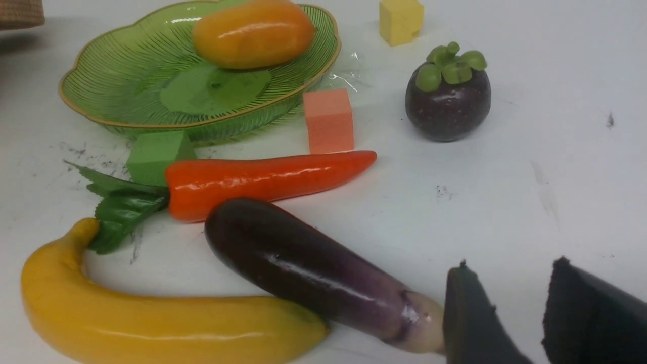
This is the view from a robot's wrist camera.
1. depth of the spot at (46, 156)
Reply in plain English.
The spot at (46, 156) has a depth from the camera of 15.5 inches.
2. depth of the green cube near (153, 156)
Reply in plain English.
The green cube near (153, 156) has a depth from the camera of 12.6 inches.
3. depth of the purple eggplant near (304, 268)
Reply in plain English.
The purple eggplant near (304, 268) has a depth from the camera of 9.2 inches.
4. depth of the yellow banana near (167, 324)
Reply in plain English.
The yellow banana near (167, 324) has a depth from the camera of 8.7 inches.
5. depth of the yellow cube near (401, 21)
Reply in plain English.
The yellow cube near (401, 21) has a depth from the camera of 18.3 inches.
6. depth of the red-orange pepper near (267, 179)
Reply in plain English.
The red-orange pepper near (267, 179) has a depth from the camera of 12.2 inches.
